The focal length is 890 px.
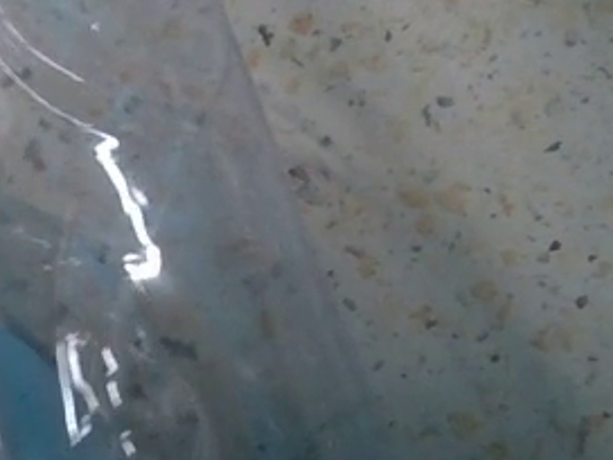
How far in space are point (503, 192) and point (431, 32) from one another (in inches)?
0.94

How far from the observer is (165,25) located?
0.121m

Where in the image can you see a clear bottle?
[109,319]

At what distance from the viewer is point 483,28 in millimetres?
126

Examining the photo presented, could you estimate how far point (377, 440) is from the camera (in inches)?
4.89

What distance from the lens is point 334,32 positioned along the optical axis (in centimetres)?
12.4

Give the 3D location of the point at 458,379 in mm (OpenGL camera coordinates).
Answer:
(20, -21, -125)

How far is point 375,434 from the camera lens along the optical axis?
0.407ft

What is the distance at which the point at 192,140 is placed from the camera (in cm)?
12.1

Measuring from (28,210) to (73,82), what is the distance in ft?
0.061

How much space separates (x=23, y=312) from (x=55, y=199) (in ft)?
0.052

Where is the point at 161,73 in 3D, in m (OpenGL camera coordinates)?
(-0.020, 0.021, -0.121)

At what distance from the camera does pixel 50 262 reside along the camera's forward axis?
4.57 inches

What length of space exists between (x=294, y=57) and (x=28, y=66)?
3.6 cm

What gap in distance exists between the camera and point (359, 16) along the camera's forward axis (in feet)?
0.408
